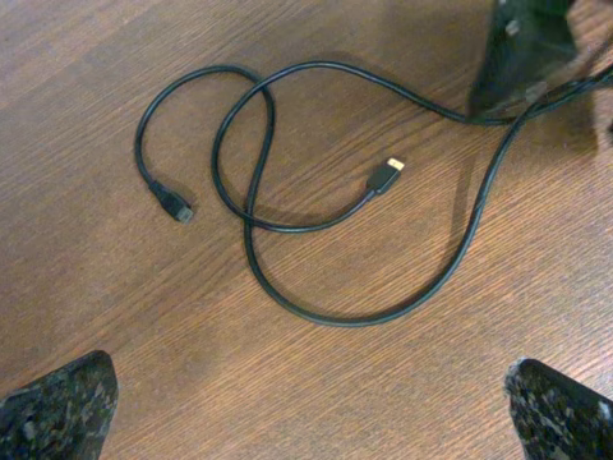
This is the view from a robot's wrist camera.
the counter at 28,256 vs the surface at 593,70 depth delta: 7.4 centimetres.
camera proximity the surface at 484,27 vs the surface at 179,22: The surface at 484,27.
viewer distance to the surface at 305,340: 26.9 centimetres.
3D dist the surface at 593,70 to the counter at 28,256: 44.7 centimetres.
